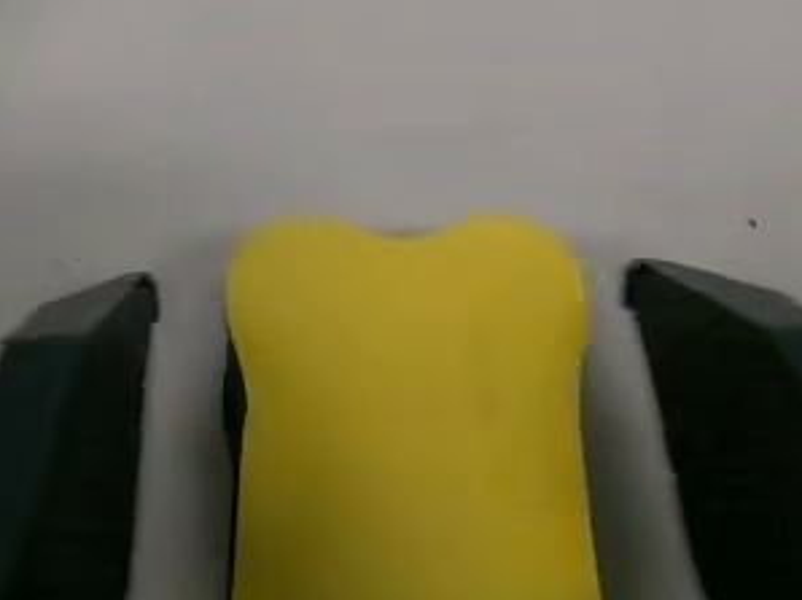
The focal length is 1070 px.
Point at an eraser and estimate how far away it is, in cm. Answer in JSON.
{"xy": [410, 515], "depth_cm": 8.7}
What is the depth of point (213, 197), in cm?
11.9
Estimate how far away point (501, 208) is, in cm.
12.0
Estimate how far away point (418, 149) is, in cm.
12.2
